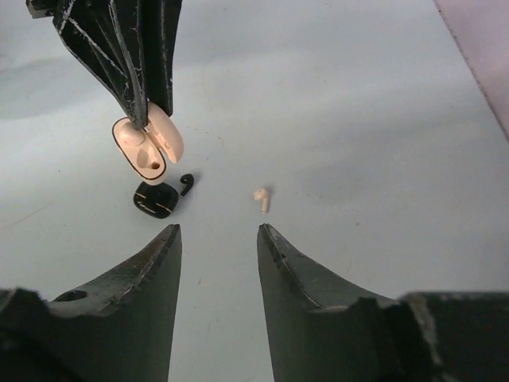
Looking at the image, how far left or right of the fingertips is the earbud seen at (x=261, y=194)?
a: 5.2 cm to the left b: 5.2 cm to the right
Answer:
b
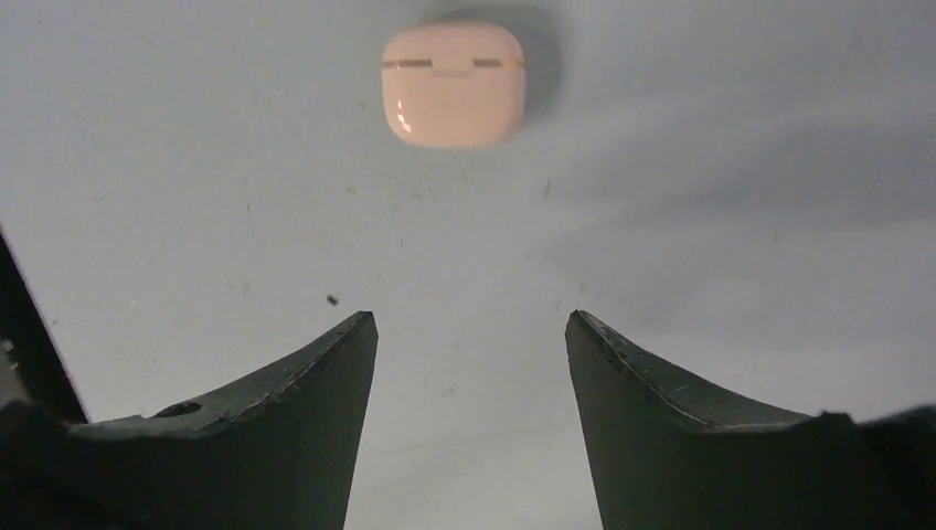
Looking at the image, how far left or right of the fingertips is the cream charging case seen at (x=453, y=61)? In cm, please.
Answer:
0.6 cm to the left
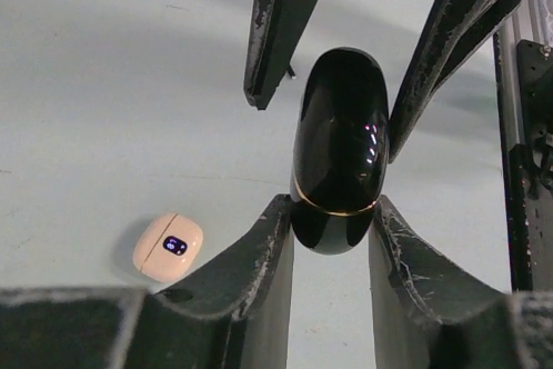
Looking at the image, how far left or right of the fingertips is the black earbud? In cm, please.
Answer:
0.1 cm to the right
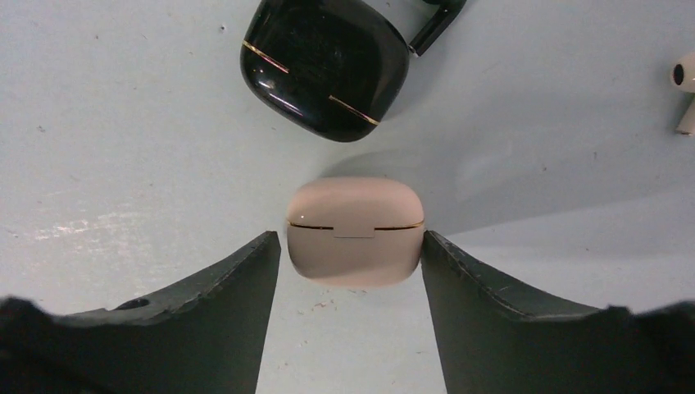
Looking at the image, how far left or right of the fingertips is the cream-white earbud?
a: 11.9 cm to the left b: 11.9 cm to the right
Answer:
b
